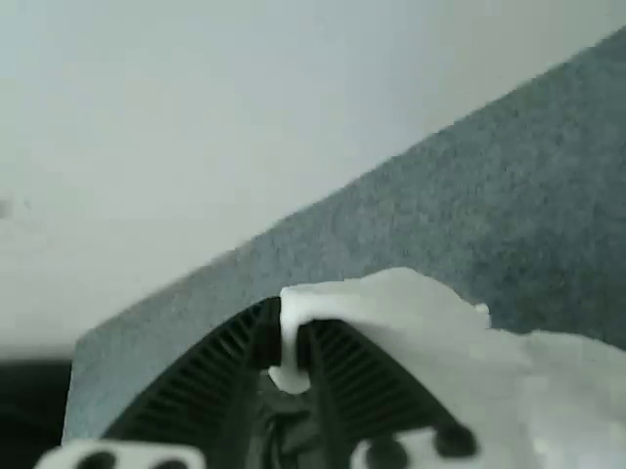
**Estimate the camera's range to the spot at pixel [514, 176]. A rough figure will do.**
0.42 m.

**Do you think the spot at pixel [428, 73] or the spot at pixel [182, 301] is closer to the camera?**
The spot at pixel [428, 73].

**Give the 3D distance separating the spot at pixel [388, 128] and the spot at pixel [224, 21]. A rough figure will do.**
0.20 m.

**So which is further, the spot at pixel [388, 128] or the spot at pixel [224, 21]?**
The spot at pixel [388, 128].

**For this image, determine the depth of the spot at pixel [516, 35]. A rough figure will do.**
0.43 m.

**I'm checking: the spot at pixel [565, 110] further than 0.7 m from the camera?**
No.

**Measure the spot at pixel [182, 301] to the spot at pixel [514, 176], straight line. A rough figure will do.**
0.41 m.

